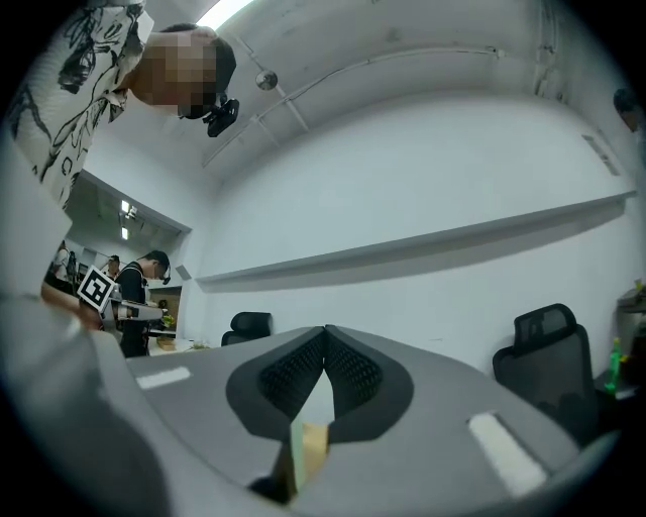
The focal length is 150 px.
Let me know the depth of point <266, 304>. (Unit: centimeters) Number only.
109
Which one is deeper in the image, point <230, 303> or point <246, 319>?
point <230, 303>
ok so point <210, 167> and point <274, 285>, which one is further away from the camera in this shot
point <210, 167>
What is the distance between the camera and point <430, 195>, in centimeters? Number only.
67
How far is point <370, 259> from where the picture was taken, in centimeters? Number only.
86
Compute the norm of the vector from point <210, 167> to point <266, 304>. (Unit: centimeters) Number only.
228
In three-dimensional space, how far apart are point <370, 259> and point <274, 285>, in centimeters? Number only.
73
